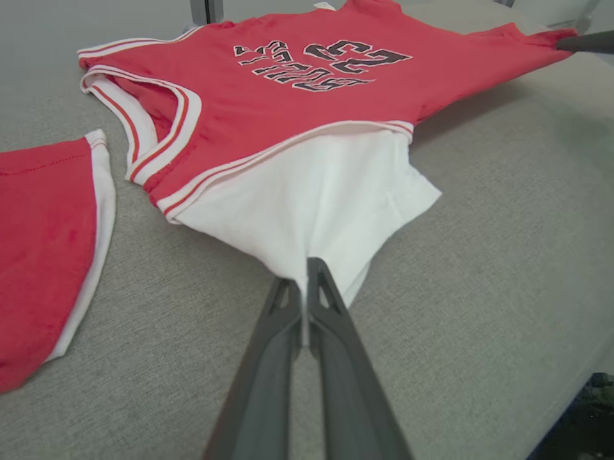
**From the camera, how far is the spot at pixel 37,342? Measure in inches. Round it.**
Around 6 in

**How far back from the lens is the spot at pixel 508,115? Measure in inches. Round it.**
Around 13 in

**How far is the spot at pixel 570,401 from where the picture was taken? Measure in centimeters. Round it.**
Around 18 cm

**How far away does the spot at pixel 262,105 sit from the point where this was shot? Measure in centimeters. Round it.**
Around 25 cm

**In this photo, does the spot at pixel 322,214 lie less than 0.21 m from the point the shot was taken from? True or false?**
True

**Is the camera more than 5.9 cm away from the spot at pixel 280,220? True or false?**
True

